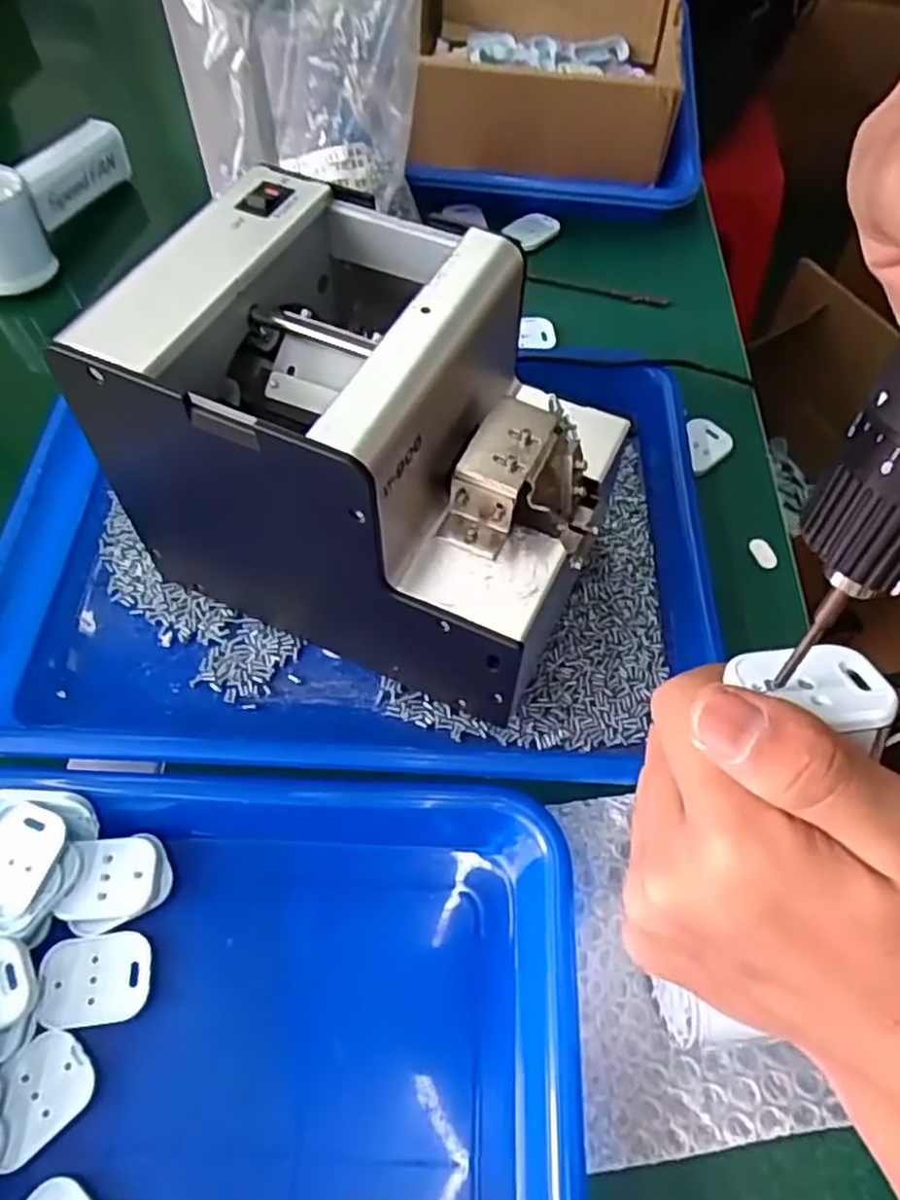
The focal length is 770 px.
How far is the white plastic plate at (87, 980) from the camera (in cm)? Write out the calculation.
Opposite edges: (38, 977), (152, 977)
Physical size: about 4.2 cm
Size in the image = 152 - 38 = 114 px
Distance from the camera = focal length * physical size / size in the image = 770 * 4.2 / 114 = 28.4 cm
